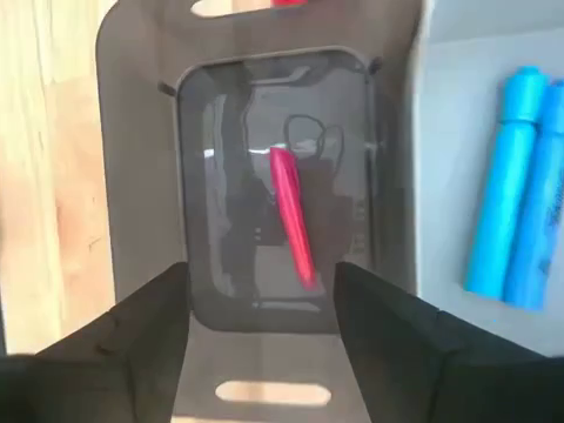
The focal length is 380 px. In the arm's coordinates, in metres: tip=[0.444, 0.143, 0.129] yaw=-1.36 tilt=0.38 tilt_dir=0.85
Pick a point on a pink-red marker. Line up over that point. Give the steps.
Pink-red marker: pixel (290, 216)
Where the gripper would land: (295, 233)
Gap right in the image ≈ -0.003 m
Gap up in the image ≈ 0.010 m
Image right, in the arm's axes = (cos(yaw), sin(yaw)) = (cos(-1.36), sin(-1.36)) = (0.209, -0.978)
Image up, in the arm's axes = (-sin(yaw), cos(yaw)) = (0.978, 0.209)
Move = gap right * image right + gap up * image up = -0.003 * (0.209, -0.978) + 0.010 * (0.978, 0.209) = (0.009, 0.005) m
Target = tip + move = (0.444, 0.143) + (0.009, 0.005) = (0.453, 0.148) m
Distance to move = sqrt(0.009^2 + 0.005^2) = 0.010 m
Lined up before moving (within 0.02 m)? 0.010 < 0.02, so yes
